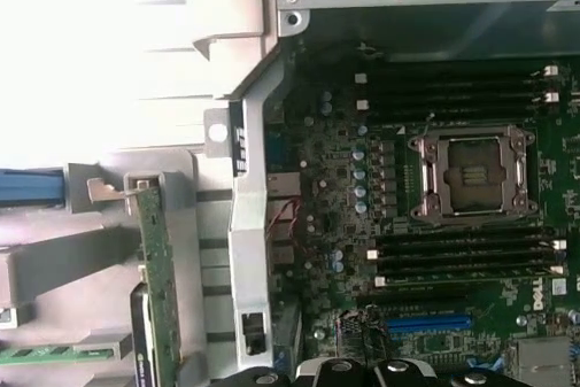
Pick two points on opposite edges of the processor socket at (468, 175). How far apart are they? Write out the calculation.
Real size ≈ 8.3 cm
Edges: (421, 177), (525, 174)
Size in the image = sqrt((525 - 421)^2 + (177 - 174)^2) = 104 px
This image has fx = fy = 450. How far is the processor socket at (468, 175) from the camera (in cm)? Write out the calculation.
Depth = focal length * real size / size in the image = 450 * 8.3 / 104 = 35.9 cm
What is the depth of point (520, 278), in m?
0.365
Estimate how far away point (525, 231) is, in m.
0.361
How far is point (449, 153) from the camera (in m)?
0.358
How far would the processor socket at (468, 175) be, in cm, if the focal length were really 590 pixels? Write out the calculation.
Depth = focal length * real size / size in the image = 590 * 8.3 / 104 = 47.1 cm
